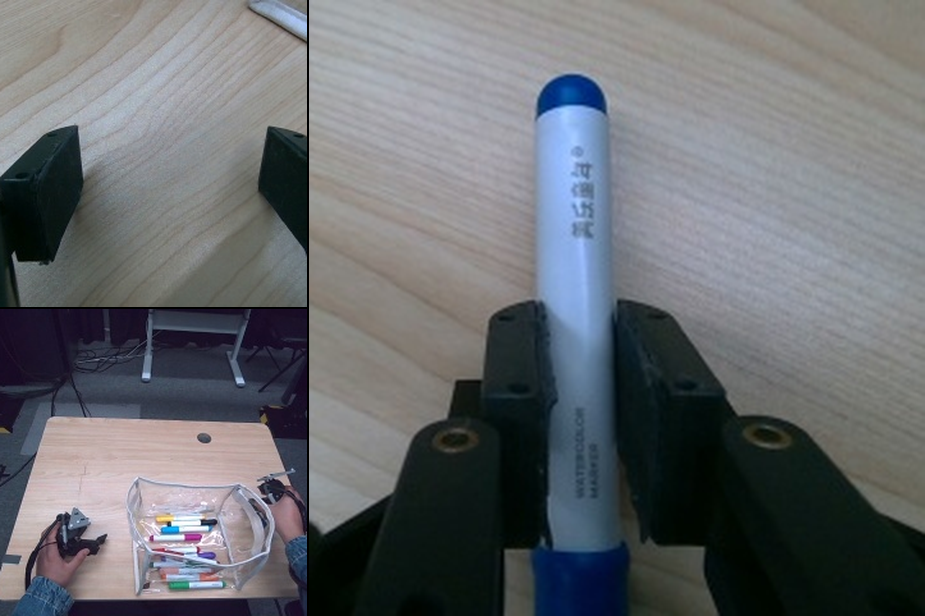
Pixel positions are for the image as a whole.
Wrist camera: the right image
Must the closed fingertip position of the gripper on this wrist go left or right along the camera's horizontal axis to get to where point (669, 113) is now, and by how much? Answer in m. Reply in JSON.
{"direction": "right", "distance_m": 0.021}

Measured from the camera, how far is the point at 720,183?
5.13 inches

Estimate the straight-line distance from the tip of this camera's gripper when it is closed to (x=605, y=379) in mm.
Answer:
25

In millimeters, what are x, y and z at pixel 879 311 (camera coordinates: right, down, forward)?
(54, 1, 127)

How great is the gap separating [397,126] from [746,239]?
85 millimetres

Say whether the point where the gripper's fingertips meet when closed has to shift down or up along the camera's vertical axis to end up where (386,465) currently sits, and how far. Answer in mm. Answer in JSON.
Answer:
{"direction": "down", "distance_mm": 26}

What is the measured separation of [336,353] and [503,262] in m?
0.04

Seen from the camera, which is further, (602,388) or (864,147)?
(864,147)

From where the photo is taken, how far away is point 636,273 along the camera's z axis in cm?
12.4

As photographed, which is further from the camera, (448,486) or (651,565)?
(651,565)

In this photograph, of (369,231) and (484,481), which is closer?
(484,481)

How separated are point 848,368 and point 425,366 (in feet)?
0.29

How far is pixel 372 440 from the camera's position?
11.1cm

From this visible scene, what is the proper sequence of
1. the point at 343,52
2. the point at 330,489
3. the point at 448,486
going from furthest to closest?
the point at 343,52
the point at 330,489
the point at 448,486

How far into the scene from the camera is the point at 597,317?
0.09 metres

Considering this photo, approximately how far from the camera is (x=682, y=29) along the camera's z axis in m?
0.14

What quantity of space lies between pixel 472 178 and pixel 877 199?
9.0cm

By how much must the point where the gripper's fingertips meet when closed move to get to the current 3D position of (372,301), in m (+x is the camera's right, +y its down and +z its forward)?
(-0.045, -0.008, 0.005)

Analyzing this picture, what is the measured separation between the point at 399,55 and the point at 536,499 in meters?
0.11

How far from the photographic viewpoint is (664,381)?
0.07 meters

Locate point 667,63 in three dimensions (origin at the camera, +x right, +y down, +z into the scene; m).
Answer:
(0.011, -0.058, 0.136)

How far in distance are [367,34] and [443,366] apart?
0.09 metres

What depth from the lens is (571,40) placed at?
0.14 m

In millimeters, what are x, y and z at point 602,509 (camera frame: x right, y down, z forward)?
(-2, 30, 84)

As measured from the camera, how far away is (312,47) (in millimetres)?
130

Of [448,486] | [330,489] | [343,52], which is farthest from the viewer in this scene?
[343,52]

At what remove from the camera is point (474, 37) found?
0.13 metres
